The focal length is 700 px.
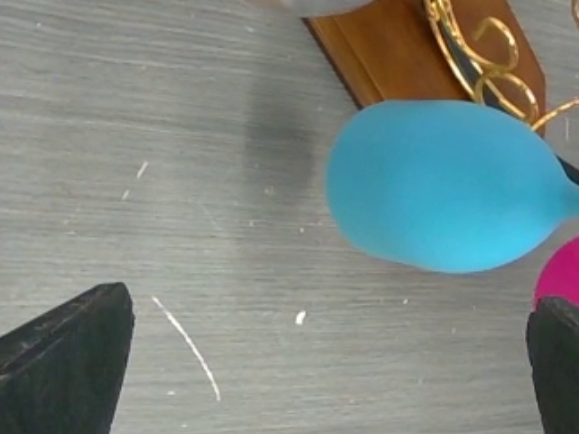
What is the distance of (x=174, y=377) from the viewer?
16.83 inches

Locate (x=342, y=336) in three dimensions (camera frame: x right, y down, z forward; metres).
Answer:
(0.036, 0.080, 0.469)

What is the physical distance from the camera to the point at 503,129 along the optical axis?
0.283m

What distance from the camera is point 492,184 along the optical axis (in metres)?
0.278

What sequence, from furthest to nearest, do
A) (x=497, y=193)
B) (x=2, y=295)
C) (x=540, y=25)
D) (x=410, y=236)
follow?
(x=540, y=25), (x=2, y=295), (x=410, y=236), (x=497, y=193)

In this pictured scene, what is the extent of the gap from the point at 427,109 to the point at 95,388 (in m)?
0.213

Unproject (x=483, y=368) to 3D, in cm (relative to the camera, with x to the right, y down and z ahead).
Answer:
(14.6, 11.4, 51.7)

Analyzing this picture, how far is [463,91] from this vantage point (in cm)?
46.9

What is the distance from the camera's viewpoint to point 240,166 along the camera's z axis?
0.432m

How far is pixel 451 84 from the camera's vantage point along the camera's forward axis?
0.465 metres

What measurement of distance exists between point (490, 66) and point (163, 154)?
0.225 m

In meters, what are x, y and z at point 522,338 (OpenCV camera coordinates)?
(0.180, 0.094, 0.529)

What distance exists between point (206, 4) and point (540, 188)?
0.233 meters

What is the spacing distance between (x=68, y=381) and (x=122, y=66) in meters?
0.310

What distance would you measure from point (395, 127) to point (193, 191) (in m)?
0.159

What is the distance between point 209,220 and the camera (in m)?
0.427

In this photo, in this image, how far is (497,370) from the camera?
1.714 ft

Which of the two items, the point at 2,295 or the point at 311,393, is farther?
the point at 311,393

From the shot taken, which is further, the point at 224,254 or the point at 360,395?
the point at 360,395

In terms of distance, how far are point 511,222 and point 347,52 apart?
19.4cm

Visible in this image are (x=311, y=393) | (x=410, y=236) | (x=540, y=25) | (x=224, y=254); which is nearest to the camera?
(x=410, y=236)

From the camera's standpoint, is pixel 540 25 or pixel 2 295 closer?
pixel 2 295

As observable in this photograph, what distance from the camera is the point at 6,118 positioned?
38.1cm
